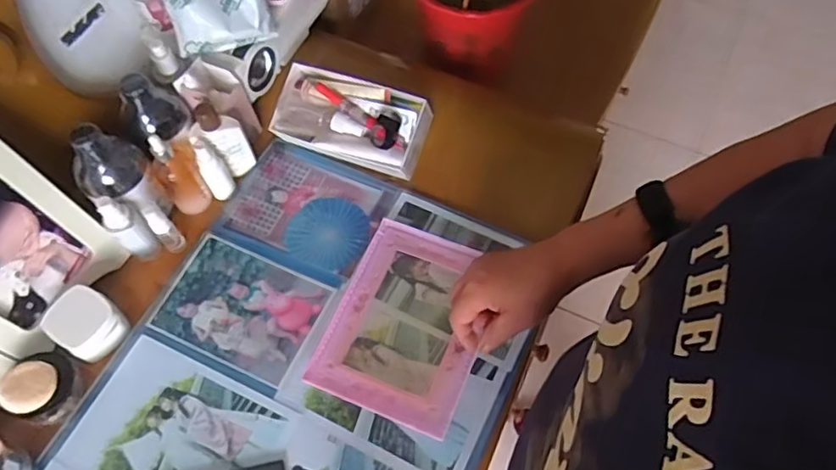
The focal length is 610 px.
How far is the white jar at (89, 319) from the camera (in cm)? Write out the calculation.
Edges: (56, 299), (114, 350)
Real size ≈ 8.2 cm
Size in pixels = √((114 − 56)² + (350 − 299)²) = 77 px
Depth = focal length × real size / size in pixels = 610 × 8.2 / 77 = 65.0 cm
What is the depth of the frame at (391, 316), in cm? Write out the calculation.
Edges: (447, 239), (372, 412)
Real size ≈ 20.7 cm
Size in pixels = √((447 − 372)² + (412 − 239)²) = 189 px
Depth = focal length × real size / size in pixels = 610 × 20.7 / 189 = 66.8 cm
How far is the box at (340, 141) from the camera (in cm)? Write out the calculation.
Edges: (279, 95), (424, 142)
Real size ≈ 18.6 cm
Size in pixels = √((424 − 279)² + (142 − 95)²) = 152 px
Depth = focal length × real size / size in pixels = 610 × 18.6 / 152 = 74.6 cm
